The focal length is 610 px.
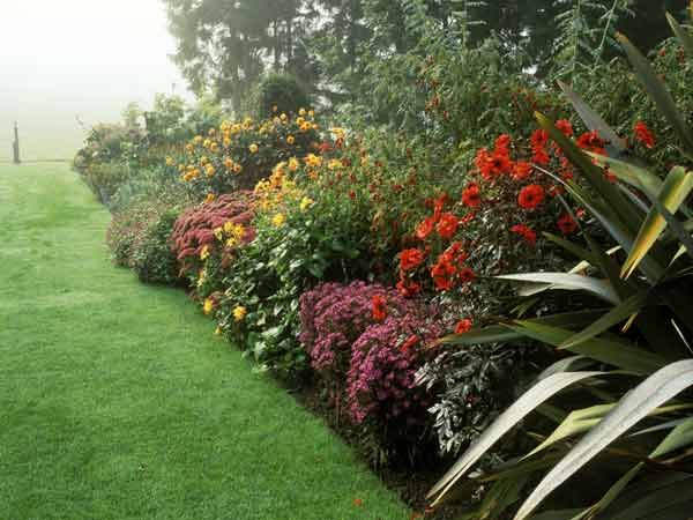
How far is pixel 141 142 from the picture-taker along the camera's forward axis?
50.6 ft

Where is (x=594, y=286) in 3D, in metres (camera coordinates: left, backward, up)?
(-0.83, -2.05, -0.09)

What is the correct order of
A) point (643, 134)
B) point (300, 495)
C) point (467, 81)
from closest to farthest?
point (643, 134)
point (300, 495)
point (467, 81)

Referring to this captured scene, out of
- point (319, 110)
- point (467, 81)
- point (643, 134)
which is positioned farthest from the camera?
point (319, 110)

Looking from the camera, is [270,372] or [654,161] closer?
[654,161]

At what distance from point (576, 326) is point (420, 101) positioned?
511cm

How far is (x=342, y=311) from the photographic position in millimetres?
3586

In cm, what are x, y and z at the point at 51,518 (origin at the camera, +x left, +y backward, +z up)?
(136, -282, -119)

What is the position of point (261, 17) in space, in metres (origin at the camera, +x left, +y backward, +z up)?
(2.86, -20.70, 8.16)

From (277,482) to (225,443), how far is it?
53 centimetres

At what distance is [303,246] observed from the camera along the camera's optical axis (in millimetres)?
4645

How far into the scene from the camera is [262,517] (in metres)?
2.83

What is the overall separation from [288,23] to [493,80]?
18392mm

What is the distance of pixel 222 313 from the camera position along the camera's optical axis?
17.6 feet

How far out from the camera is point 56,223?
1077cm

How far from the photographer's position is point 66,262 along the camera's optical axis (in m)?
8.04

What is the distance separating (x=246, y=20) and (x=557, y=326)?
20.6 metres

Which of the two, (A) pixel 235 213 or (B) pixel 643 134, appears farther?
(A) pixel 235 213

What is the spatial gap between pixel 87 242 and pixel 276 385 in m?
6.28

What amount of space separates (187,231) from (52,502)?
155 inches

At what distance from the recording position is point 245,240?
217 inches

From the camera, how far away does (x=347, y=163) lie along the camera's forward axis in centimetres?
517

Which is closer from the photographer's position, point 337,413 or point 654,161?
point 654,161
